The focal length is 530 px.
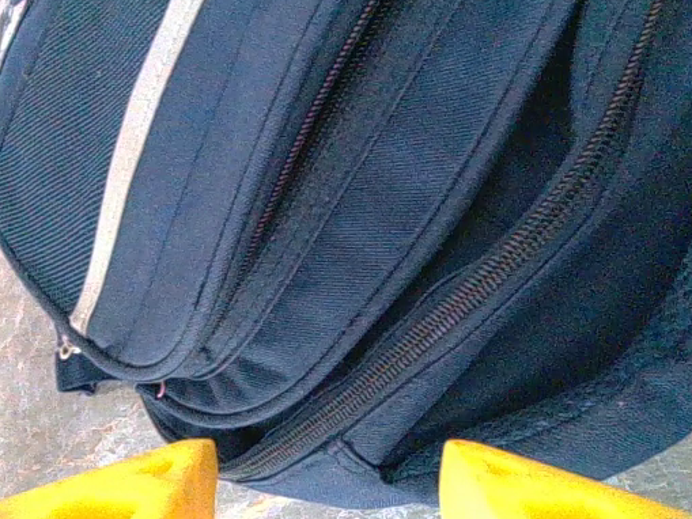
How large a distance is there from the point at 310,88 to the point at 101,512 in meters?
0.106

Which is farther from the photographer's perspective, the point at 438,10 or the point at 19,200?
the point at 19,200

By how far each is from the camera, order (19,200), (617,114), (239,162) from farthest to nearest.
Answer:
(19,200)
(239,162)
(617,114)

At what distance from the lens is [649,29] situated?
0.395ft

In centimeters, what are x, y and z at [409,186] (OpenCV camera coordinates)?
(1.7, -1.9, 14.0)

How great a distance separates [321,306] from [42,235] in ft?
0.405

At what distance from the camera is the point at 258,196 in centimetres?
14.6

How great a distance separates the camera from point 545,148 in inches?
5.49

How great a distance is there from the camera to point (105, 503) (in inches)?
2.74

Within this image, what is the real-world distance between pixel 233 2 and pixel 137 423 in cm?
26.0

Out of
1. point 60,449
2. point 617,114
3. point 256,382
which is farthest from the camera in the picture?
point 60,449

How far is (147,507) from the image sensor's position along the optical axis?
66mm

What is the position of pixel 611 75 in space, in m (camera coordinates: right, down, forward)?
(0.060, -0.042, 0.122)

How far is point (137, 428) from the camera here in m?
0.315

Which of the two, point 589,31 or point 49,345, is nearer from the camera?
point 589,31

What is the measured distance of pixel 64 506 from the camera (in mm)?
68

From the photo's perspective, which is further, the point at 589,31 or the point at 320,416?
the point at 320,416

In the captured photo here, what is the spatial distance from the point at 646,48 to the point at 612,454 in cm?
10.2

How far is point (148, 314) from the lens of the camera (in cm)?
17.0

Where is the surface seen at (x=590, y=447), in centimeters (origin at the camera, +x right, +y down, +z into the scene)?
(6.6, 5.1, 14.4)

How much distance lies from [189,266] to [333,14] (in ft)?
0.266

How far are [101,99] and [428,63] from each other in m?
0.124

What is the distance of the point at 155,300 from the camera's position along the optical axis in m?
0.168
